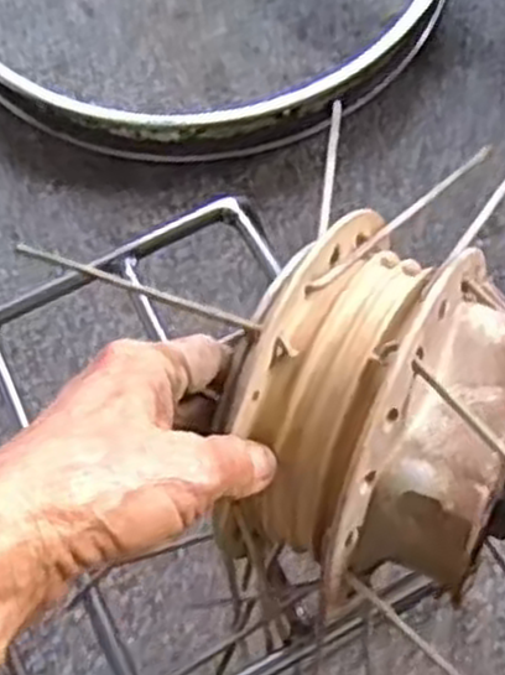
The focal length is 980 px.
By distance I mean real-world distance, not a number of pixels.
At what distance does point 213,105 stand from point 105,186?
4.64 inches

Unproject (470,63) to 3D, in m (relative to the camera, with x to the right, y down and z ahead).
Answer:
(0.191, -0.239, 0.838)

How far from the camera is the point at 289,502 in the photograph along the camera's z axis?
377 millimetres

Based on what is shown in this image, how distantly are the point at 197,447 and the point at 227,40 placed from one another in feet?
2.09

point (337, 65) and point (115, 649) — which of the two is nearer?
point (115, 649)

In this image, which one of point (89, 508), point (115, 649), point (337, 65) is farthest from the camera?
point (337, 65)

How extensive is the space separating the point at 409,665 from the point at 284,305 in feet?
1.22

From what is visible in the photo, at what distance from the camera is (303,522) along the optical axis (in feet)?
1.24

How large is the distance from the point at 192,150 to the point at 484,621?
438 mm

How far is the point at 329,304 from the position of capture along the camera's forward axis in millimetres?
372

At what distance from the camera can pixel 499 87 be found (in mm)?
826

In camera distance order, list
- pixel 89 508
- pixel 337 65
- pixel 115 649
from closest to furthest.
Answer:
pixel 89 508, pixel 115 649, pixel 337 65

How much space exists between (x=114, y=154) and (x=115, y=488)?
59.2 centimetres

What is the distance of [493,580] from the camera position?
66.4 centimetres

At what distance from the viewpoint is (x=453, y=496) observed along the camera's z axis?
1.138 feet

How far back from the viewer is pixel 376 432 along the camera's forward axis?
343mm

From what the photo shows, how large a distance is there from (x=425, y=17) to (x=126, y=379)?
637mm

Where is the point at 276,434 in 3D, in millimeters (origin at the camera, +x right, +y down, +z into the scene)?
(9, 36, 368)

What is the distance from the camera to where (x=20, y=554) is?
0.27 meters

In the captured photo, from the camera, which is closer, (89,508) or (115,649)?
(89,508)

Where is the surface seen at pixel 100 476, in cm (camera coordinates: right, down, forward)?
(-4.3, 3.9, 28.4)

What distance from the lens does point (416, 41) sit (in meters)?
0.85
